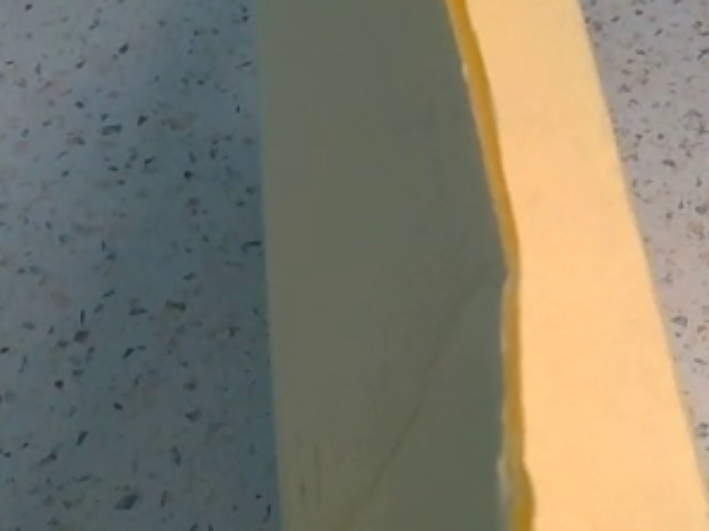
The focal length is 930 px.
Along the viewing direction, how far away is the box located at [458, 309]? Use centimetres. Looking through the camera, the box located at [458, 309] is about 7.2 cm away.
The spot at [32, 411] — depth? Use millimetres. Seen from the camera, the spot at [32, 411] lies at a depth of 205 mm.
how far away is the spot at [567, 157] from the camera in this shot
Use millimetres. The camera is separated from the spot at [567, 157] by 99 mm.
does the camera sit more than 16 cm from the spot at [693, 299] yes
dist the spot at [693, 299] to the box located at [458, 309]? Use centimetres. The actual distance between the spot at [693, 299] and the box located at [458, 309] is close to 15.2 cm.
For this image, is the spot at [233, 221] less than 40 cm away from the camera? yes
